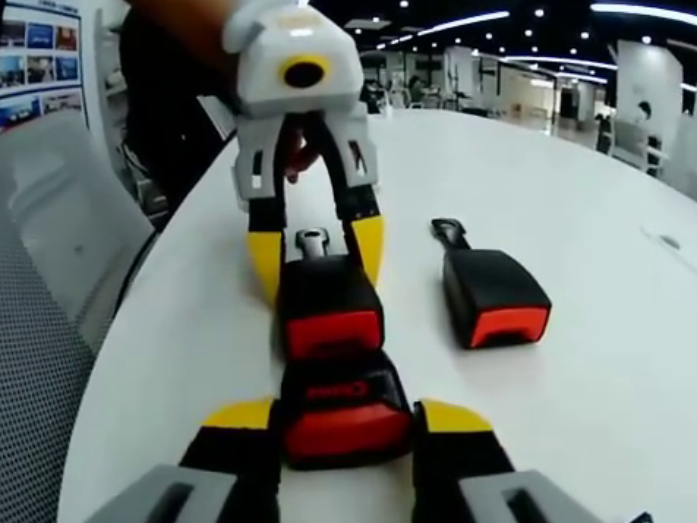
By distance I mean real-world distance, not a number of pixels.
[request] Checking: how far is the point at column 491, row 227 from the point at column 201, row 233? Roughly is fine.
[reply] 0.29 m
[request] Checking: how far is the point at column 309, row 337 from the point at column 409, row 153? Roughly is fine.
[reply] 0.50 m
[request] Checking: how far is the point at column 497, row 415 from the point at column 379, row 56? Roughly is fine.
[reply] 6.96 m
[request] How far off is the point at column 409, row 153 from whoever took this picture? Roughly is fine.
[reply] 0.55 m
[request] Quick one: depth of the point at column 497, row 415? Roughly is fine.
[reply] 0.12 m
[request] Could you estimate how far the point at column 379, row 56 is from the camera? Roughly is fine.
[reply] 5.47 m
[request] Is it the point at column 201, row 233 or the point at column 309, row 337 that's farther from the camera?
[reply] the point at column 201, row 233
